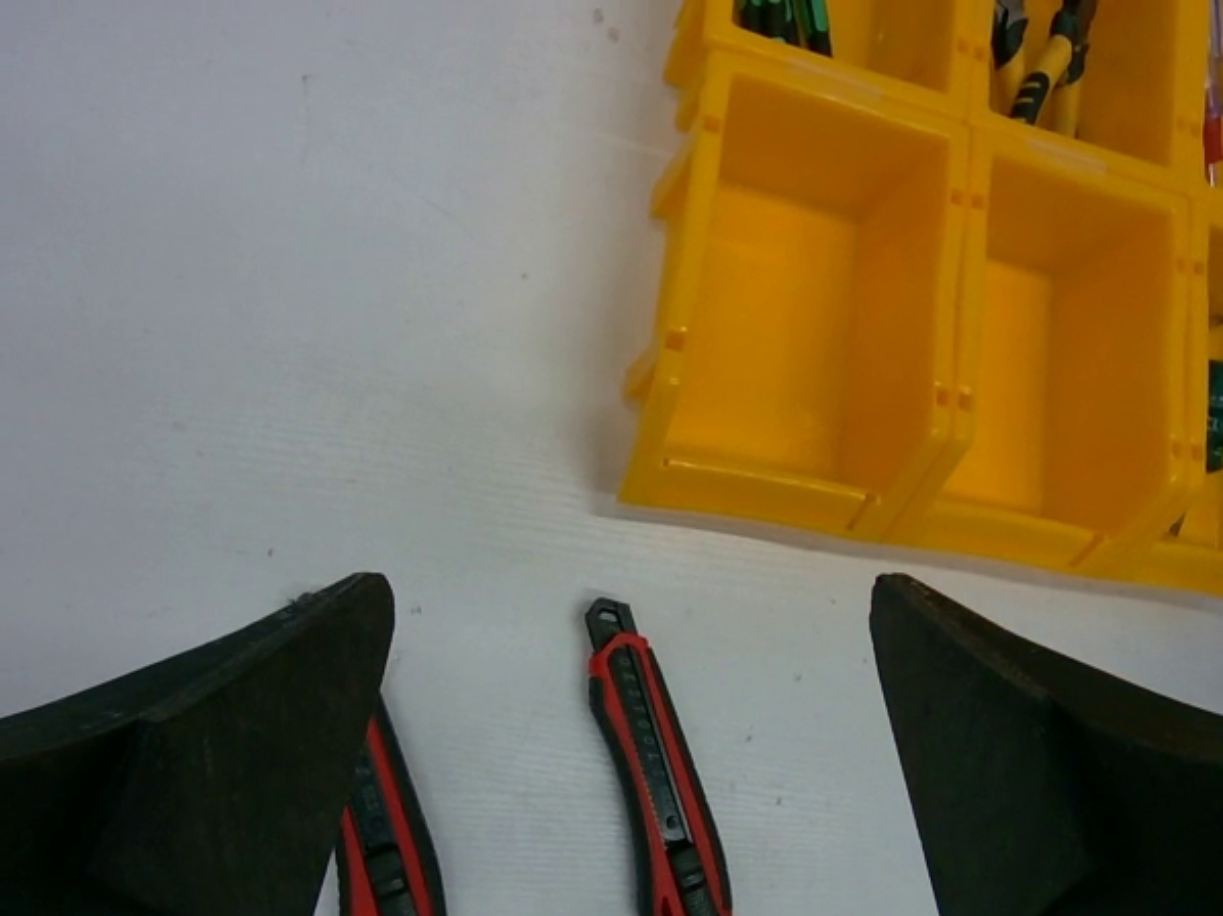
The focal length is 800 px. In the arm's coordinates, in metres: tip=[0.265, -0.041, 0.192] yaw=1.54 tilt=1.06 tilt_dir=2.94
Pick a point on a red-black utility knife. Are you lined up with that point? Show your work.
Red-black utility knife: pixel (684, 890)
Spot straight below the gripper: (518, 607)
Gap right in the picture ~ 0.068 m
Gap up in the picture ~ -0.116 m
Picture right, in the arm's axes = (cos(yaw), sin(yaw)) = (cos(1.54), sin(1.54)) = (0.031, 1.000)
Picture up, in the arm's axes = (-sin(yaw), cos(yaw)) = (-1.000, 0.031)
Move = gap right * picture right + gap up * picture up = 0.068 * (0.031, 1.000) + (-0.116) * (-1.000, 0.031) = (0.118, 0.064) m
Target = tip + move = (0.265, -0.041) + (0.118, 0.064) = (0.383, 0.023) m
Length of the move = sqrt(0.118**2 + 0.064**2) = 0.134 m
Lined up (within 0.02 m)? 0.134 >= 0.02, so no
